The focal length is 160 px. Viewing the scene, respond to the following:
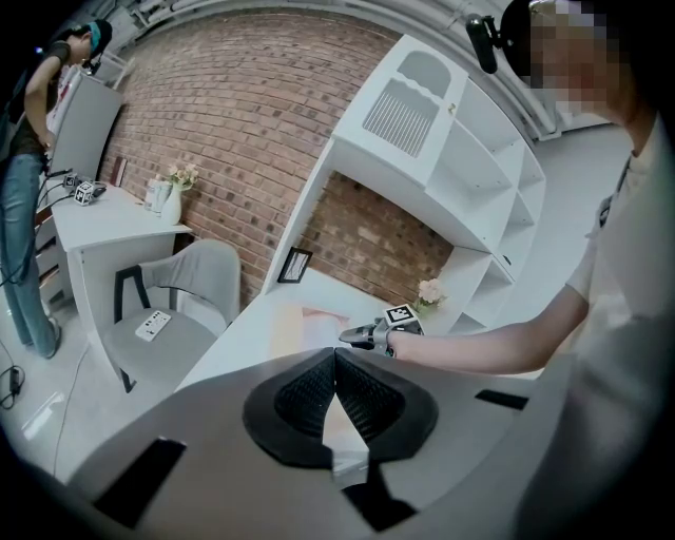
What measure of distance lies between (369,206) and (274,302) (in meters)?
0.589

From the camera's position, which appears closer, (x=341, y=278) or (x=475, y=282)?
(x=475, y=282)

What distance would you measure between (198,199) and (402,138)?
3.146ft

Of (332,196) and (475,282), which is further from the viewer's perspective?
(332,196)

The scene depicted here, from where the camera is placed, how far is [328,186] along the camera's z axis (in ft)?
2.246

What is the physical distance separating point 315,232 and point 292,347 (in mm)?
567

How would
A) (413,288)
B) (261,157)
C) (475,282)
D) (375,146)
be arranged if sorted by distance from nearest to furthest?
1. (375,146)
2. (475,282)
3. (261,157)
4. (413,288)

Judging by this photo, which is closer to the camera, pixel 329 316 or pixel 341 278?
pixel 329 316

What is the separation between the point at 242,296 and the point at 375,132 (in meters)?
0.938

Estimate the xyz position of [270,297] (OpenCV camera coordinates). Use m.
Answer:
(-0.200, 0.089, 0.481)

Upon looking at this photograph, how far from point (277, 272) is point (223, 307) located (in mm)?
319

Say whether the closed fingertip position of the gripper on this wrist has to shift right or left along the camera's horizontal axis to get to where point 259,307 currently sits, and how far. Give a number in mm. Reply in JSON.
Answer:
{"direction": "left", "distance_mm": 210}

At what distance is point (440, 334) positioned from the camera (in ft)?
1.887

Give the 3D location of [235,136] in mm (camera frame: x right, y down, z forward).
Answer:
(-494, -676, 586)

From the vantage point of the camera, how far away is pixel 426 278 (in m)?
0.822

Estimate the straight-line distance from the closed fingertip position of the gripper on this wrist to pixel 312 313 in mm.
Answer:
358

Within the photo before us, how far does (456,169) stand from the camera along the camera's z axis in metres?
0.578

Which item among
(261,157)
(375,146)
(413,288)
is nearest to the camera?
(375,146)

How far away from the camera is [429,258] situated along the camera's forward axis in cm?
79.2

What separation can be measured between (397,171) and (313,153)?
45.2 cm

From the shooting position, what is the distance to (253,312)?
378 millimetres

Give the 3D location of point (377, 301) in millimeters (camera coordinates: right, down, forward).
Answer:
(211, 152, 752)

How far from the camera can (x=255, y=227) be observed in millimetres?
716

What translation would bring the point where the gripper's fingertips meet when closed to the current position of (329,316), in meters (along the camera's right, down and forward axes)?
(-0.021, 0.091, 0.368)

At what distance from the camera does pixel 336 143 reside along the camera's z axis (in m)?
0.385

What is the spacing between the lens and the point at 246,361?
0.246 m

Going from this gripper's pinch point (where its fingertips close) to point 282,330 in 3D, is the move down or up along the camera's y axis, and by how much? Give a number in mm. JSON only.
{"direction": "down", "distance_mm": 71}
